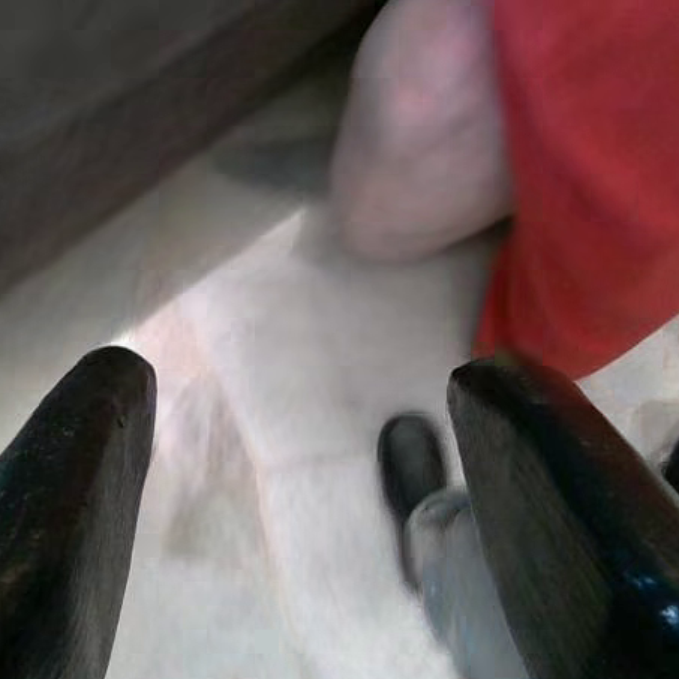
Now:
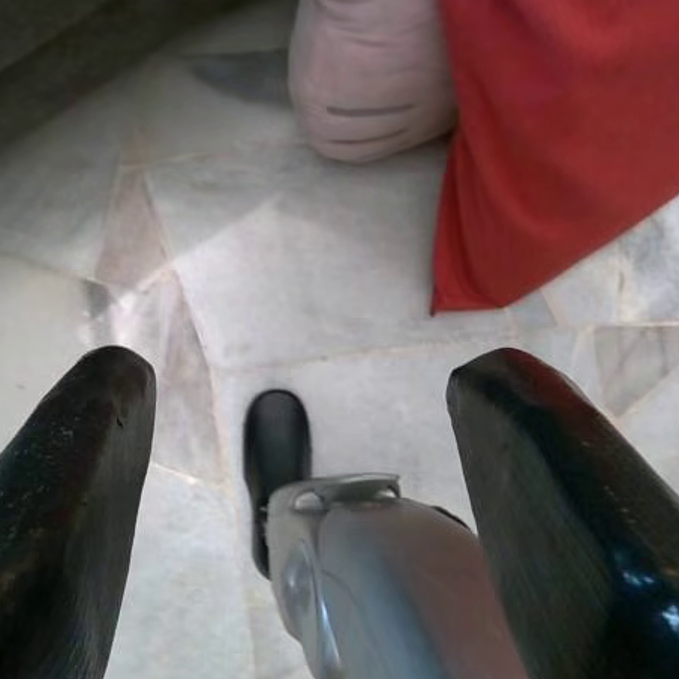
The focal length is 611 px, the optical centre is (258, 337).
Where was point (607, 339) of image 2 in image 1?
[653, 415]
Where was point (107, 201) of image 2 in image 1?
[139, 303]
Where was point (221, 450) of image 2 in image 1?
[269, 548]
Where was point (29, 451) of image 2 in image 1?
on the gripper
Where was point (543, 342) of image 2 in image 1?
hidden
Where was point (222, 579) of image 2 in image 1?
[277, 675]
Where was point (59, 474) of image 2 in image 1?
on the gripper
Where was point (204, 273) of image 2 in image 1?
[242, 372]
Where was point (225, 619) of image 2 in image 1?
out of view
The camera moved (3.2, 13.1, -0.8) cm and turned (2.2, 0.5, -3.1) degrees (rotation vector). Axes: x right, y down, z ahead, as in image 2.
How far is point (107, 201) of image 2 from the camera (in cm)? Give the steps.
Match in image 1: (139, 303)
Lens distortion: small
Corrected for the turn = (139, 303) rotated by (-2.2, -0.5, 3.1) degrees = (135, 320)
Disparity in y = 320 - 201 = 119 px
Pixels from centre = 320 - 337 = -17 px
Depth = (focal length * move down - pixels from centre * move ahead) / disparity = (611 * 13.1 - (-17) * (-0.8)) / 119 = (8004.1 - 13.6) / 119 = 7990.5 / 119 = 67.1 cm
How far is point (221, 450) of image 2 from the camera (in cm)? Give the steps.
Match in image 1: (269, 548)
Lens distortion: small
Corrected for the turn = (269, 548) rotated by (-2.2, -0.5, 3.1) degrees = (252, 575)
Disparity in y = 575 - 450 = 125 px
Pixels from centre = 575 - 337 = 238 px
Depth = (focal length * move down - pixels from centre * move ahead) / disparity = (611 * 13.1 - 238 * (-0.8)) / 125 = (8004.1 - (-190.4)) / 125 = 8194.5 / 125 = 65.6 cm
